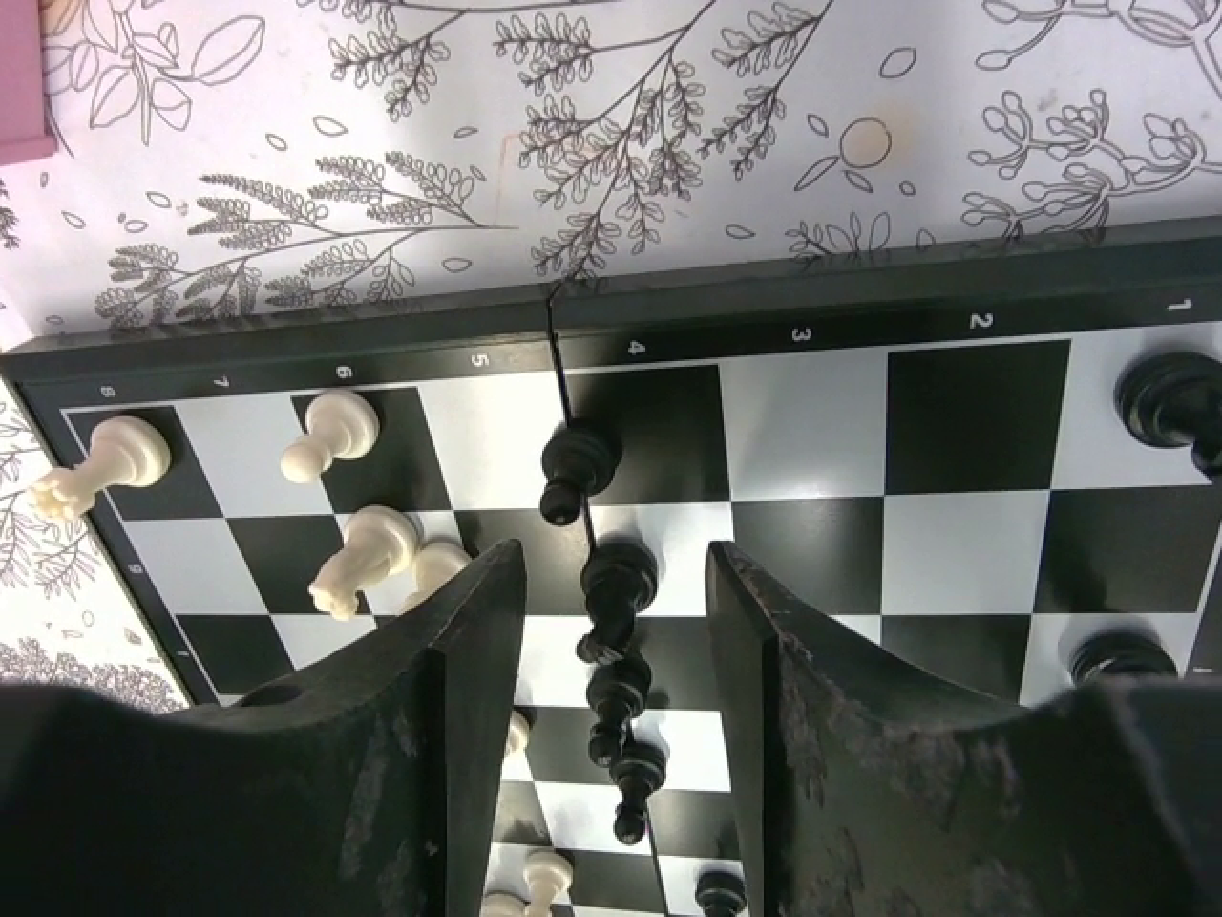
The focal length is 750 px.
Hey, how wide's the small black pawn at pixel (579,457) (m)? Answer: 0.014
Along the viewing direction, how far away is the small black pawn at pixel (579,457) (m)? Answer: 0.153
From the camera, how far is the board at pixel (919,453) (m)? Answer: 0.148
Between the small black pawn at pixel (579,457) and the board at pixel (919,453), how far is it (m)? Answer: 0.068
